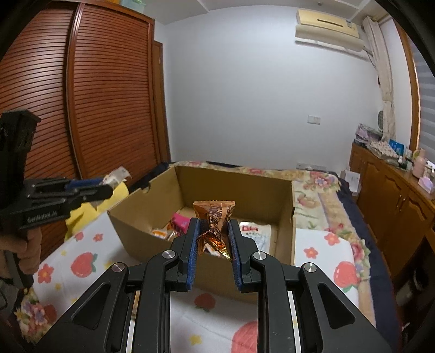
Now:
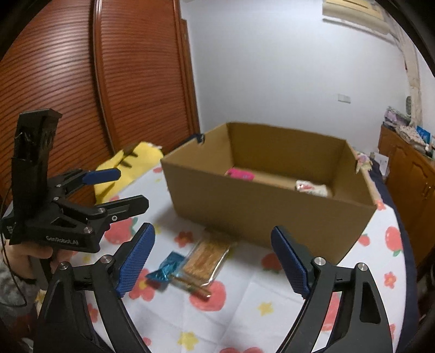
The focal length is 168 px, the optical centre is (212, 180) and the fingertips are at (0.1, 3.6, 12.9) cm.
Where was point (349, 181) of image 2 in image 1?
[286, 226]
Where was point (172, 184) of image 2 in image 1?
[119, 231]
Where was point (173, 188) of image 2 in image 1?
[120, 234]
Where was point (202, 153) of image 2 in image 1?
[148, 199]
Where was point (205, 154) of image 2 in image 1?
[151, 199]
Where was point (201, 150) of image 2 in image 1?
[147, 197]
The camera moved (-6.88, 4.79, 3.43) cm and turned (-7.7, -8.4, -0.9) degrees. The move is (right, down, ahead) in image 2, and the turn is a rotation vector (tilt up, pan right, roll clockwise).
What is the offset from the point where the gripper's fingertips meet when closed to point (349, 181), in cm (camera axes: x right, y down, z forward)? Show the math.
Same point in image 1: (286, 226)
Lens distortion: too large to triangulate
Depth by eye ≈ 22.0 cm
Right of the camera ≈ 23.6 cm
Down from the camera ≈ 0.2 cm
Offset = (right, down, depth) − fingertips = (23.6, 0.2, 22.0) − (0.1, 3.6, 12.9) = (23.5, -3.4, 9.1) cm
Between the fingers? no
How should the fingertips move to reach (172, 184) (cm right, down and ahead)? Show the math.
Same point in image 1: (119, 231)
Lens distortion: too large to triangulate
Depth by eye ≈ 26.3 cm
Right of the camera ≈ -6.5 cm
Down from the camera ≈ 0.7 cm
Offset = (right, down, depth) − fingertips = (-6.5, 0.7, 26.3) − (0.1, 3.6, 12.9) = (-6.6, -2.9, 13.4) cm
Between the fingers? no
